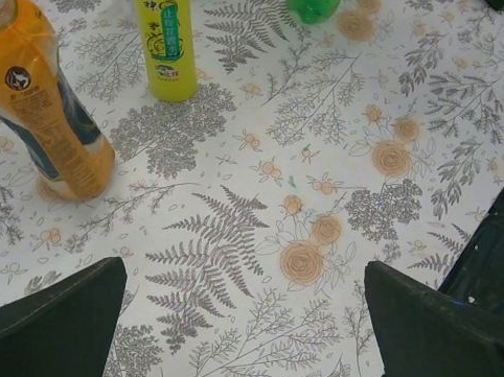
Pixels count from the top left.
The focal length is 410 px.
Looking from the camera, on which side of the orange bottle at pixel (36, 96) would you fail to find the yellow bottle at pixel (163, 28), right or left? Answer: left
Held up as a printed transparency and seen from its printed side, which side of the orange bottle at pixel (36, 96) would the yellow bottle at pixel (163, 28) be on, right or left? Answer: right
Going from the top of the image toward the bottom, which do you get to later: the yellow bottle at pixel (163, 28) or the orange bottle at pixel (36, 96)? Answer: the orange bottle
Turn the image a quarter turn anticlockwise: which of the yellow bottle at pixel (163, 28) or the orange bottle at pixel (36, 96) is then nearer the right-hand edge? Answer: the orange bottle
